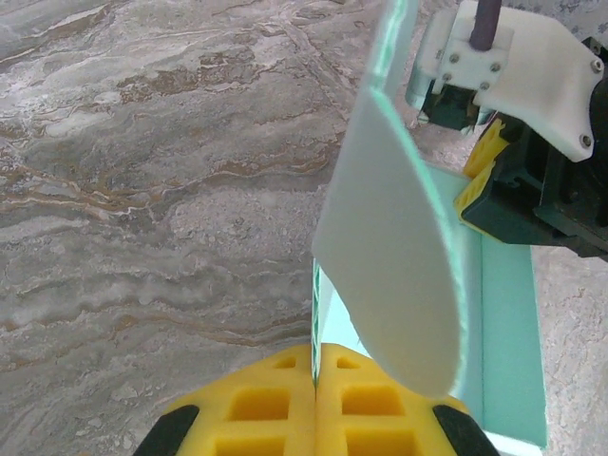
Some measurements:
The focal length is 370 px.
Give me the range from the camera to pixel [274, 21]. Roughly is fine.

36 centimeters.

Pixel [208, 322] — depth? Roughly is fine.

20 centimeters.

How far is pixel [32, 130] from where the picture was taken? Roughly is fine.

23 centimeters.

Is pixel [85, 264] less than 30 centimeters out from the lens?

Yes.

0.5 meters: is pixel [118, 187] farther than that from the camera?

No.

